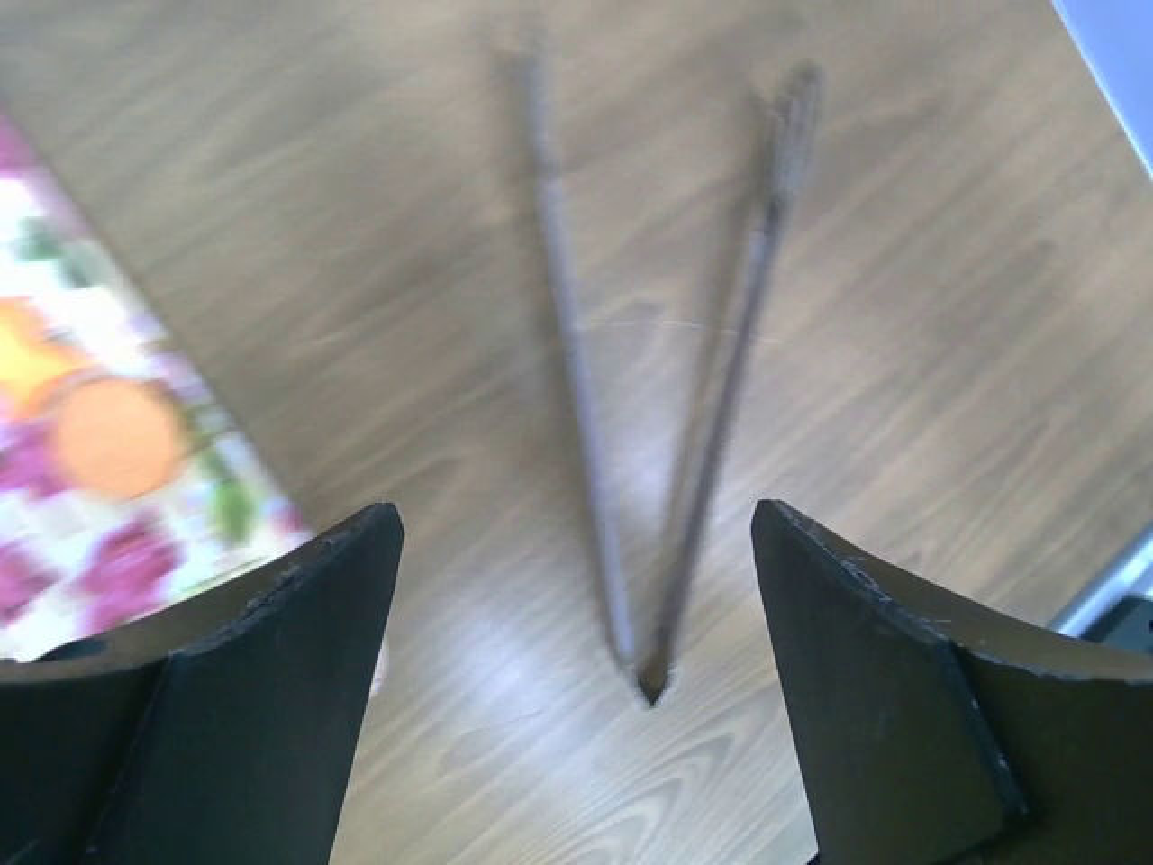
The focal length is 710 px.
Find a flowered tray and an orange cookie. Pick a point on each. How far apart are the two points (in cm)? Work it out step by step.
Flowered tray: at (137, 500), depth ≈ 25.5 cm
Orange cookie: at (118, 431), depth ≈ 24.7 cm
Gap in the image plane ≈ 2.5 cm
Depth gap = 25.5 - 24.7 = 0.8 cm
Distance = √(gap in the image plane² + depth gap²) = √(2.5² + 0.8²) = 2.6 cm
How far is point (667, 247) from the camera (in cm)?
30.8
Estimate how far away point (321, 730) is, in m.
0.107
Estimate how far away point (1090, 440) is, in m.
0.361
